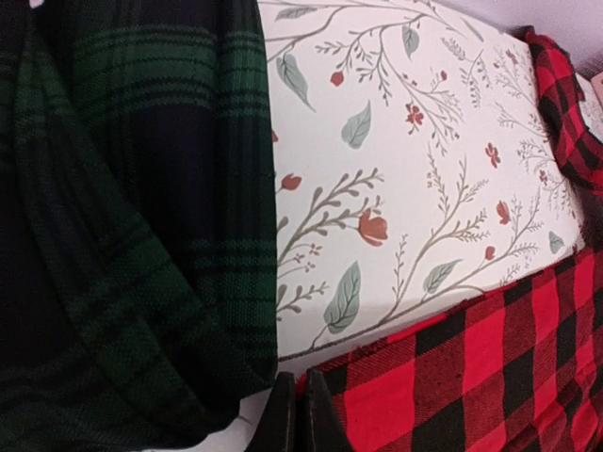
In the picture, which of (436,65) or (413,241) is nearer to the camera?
(413,241)

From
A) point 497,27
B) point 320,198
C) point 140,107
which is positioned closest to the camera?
point 140,107

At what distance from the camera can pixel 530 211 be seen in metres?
0.193

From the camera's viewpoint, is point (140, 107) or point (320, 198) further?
point (320, 198)

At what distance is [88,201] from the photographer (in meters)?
0.073

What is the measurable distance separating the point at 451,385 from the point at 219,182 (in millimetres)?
147

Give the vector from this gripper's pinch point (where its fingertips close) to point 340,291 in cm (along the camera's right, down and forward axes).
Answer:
(1.7, -2.3, 3.8)

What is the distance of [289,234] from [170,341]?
7.0 cm

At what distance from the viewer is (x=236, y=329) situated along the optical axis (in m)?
0.098

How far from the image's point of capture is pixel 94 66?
0.286 feet

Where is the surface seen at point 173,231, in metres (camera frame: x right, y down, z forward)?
(-0.035, 0.003, 0.086)

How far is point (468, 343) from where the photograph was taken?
0.145m

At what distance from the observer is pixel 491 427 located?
0.468 feet

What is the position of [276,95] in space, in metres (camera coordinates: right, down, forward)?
(-0.010, -0.058, 0.139)

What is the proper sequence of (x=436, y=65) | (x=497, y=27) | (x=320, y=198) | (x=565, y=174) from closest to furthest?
(x=320, y=198) < (x=436, y=65) < (x=565, y=174) < (x=497, y=27)

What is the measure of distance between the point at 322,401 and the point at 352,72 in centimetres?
15.2

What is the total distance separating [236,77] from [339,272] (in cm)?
8.8

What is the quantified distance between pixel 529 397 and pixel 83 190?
0.267m

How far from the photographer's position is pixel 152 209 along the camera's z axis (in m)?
0.086

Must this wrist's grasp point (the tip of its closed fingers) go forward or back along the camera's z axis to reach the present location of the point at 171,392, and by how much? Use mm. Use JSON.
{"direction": "back", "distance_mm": 35}

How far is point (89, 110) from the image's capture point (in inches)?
3.38

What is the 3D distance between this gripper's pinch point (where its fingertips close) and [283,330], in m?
0.029

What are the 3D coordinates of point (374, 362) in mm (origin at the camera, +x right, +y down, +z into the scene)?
(32, 59, 123)

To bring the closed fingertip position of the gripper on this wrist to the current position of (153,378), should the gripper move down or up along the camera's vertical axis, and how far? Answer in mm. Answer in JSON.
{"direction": "up", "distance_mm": 19}

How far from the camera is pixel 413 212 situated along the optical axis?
0.152 meters

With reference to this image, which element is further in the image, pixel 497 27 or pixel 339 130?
pixel 497 27

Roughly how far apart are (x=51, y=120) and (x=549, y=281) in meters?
0.288
